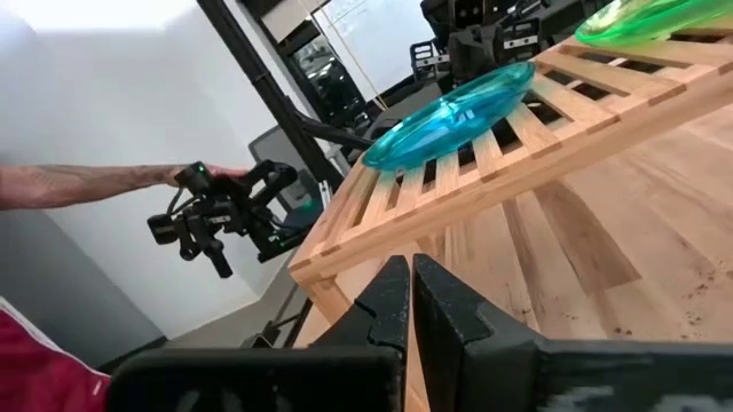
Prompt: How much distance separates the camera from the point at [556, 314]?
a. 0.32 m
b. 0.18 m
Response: a.

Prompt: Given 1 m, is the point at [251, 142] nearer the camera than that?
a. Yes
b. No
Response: b.

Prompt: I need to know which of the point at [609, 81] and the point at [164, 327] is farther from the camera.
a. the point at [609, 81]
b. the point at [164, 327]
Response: b.

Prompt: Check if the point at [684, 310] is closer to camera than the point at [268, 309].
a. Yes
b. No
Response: a.

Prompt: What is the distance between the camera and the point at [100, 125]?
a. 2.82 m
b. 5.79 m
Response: a.

